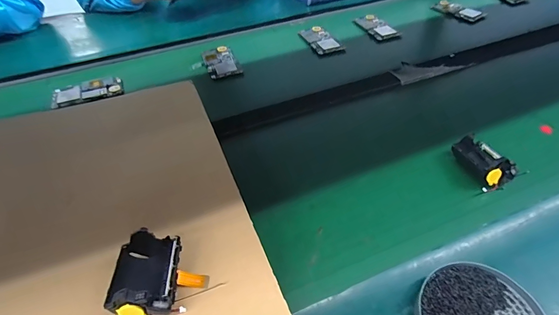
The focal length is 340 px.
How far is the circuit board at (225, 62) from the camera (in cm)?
71.9
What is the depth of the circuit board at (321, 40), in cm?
77.3
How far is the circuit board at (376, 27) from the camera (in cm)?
81.1
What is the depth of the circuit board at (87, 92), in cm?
64.6
